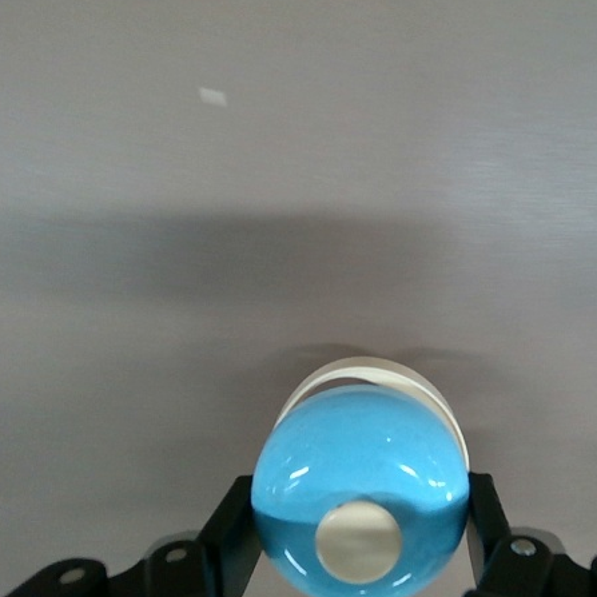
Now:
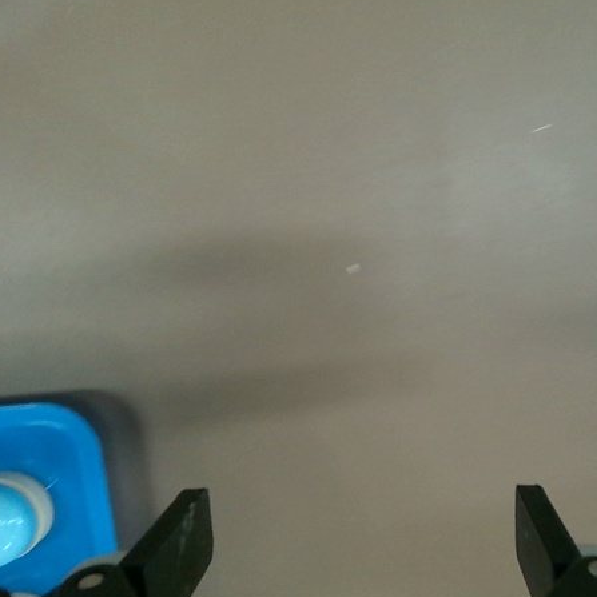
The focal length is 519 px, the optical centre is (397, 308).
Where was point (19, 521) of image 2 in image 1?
out of view
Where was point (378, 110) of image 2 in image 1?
out of view
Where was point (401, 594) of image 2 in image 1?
out of view
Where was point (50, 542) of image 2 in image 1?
out of view
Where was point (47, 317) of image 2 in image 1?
out of view
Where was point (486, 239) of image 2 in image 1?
[501, 82]
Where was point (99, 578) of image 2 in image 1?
on the gripper
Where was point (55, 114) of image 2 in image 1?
out of view
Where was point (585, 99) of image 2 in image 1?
out of view
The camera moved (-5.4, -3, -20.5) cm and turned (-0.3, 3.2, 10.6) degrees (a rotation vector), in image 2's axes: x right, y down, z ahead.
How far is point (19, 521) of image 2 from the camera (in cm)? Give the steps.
Same point in image 1: out of view, so can't triangulate
Depth by eye ≈ 35.0 cm
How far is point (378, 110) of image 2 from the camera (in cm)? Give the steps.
Same point in image 1: out of view, so can't triangulate
Depth by eye ≈ 35.6 cm
